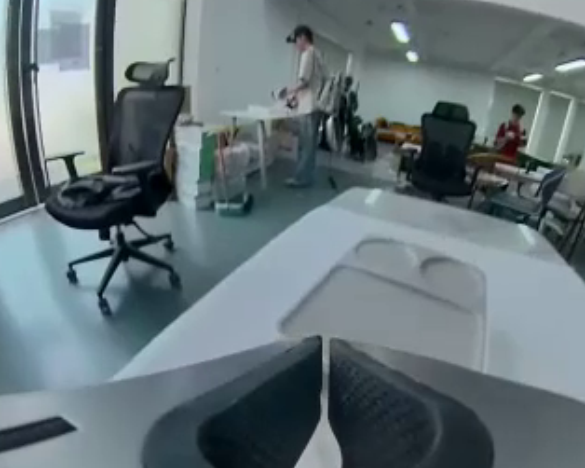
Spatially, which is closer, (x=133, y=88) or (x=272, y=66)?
(x=133, y=88)

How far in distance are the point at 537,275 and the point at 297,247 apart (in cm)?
54.2

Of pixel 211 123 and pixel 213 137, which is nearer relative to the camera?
pixel 213 137

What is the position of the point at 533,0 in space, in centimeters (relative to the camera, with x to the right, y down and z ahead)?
(247.4, -242.5, 171.1)

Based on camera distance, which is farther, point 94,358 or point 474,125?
point 474,125

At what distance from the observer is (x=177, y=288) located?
1.50 meters

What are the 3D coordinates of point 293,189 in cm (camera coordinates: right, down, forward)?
(0.5, -46.8, 293.7)

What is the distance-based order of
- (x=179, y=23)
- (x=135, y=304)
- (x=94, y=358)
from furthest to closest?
(x=179, y=23), (x=135, y=304), (x=94, y=358)

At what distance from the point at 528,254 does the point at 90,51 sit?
3328mm

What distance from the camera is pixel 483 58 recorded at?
168.02 inches

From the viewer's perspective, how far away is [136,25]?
90.03 inches

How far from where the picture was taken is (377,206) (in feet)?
2.56

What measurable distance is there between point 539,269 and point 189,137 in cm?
236.0

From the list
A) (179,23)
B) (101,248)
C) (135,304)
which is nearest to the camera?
(135,304)

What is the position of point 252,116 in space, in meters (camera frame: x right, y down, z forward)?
(-0.395, -1.093, 2.514)

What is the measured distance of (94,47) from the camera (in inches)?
79.63

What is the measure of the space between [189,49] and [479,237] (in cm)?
347.3

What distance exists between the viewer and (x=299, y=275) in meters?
0.49

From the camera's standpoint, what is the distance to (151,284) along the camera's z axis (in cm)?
151.1

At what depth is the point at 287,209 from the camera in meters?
2.48

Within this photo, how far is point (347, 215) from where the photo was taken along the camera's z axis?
71.0 cm

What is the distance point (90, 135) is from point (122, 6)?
1296 millimetres

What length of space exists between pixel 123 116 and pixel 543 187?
9.370ft
